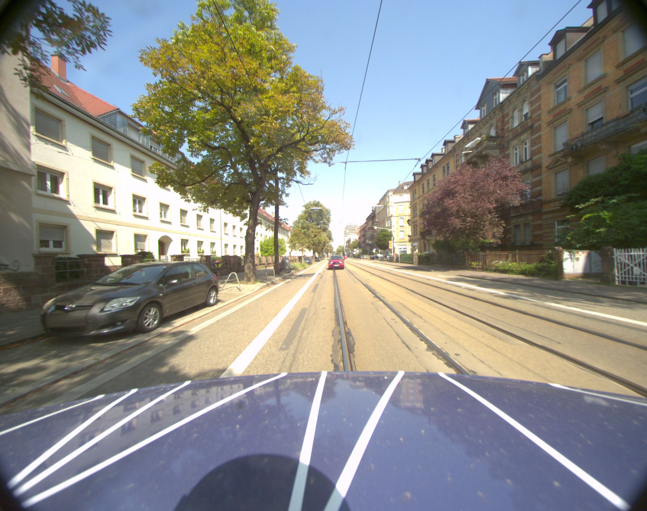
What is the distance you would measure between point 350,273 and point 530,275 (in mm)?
10737

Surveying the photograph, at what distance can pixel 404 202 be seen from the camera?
65.6m

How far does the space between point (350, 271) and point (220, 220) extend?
20111mm

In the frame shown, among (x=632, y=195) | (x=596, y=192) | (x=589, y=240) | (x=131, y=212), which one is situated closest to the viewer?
(x=632, y=195)

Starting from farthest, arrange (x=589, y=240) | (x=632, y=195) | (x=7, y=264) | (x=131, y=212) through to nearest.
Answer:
(x=131, y=212) > (x=589, y=240) > (x=632, y=195) > (x=7, y=264)

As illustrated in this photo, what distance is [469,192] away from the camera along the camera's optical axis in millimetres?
16880

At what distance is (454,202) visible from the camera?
17053 mm

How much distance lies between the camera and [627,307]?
607cm

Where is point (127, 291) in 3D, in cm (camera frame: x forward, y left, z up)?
(498, 432, -72)

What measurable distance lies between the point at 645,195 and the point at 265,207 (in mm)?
21048

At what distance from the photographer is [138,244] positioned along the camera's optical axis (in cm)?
1756

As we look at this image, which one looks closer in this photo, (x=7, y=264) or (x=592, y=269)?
(x=7, y=264)

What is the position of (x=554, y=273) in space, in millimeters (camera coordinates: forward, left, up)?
(11325, -11432, -764)

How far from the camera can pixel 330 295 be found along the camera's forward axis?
926 centimetres

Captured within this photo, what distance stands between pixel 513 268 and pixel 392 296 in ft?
37.7

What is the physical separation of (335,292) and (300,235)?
74.6ft

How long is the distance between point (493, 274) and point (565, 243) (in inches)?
152

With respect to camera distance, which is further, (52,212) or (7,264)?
(52,212)

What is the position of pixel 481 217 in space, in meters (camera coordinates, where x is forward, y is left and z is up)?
(17.22, -11.90, 3.03)

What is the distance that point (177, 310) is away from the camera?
5919mm

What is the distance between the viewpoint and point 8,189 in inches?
246

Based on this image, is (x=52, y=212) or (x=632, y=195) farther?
(x=52, y=212)

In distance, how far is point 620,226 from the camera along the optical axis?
410 inches
